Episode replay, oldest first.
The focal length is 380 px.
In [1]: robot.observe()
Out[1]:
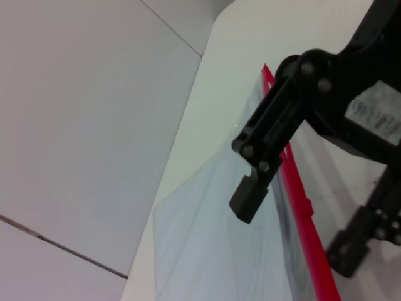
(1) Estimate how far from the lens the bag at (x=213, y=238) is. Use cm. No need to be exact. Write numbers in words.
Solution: thirty-four centimetres
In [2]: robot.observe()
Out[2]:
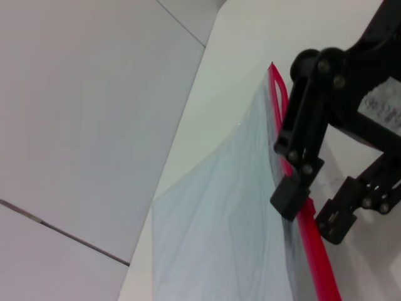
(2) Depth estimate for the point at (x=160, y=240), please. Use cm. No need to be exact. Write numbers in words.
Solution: forty-one centimetres
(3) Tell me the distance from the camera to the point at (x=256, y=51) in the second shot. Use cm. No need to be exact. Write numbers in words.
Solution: forty-nine centimetres
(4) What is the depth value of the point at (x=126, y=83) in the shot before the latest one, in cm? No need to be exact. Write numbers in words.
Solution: fifty centimetres
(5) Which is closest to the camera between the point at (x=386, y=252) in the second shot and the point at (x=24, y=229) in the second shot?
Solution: the point at (x=386, y=252) in the second shot
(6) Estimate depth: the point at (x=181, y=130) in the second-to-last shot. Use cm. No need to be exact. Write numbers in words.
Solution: fifty-four centimetres
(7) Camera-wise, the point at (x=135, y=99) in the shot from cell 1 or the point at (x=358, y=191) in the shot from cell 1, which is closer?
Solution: the point at (x=358, y=191) in the shot from cell 1
